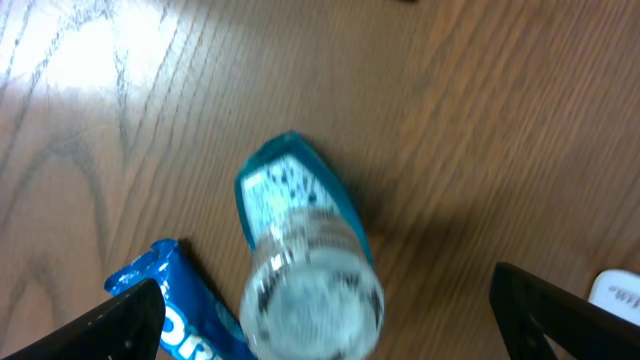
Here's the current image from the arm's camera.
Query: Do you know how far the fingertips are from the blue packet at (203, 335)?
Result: 6.4 inches
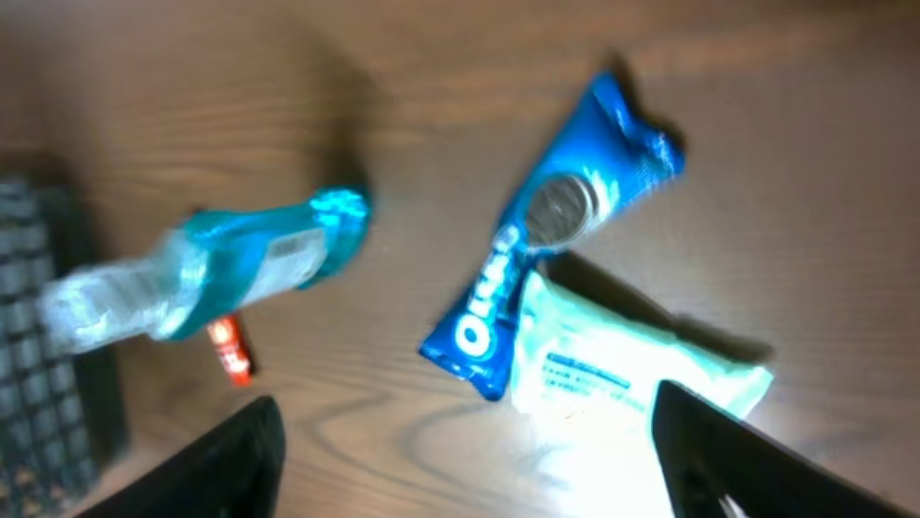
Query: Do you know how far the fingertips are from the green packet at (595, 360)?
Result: 6.8 inches
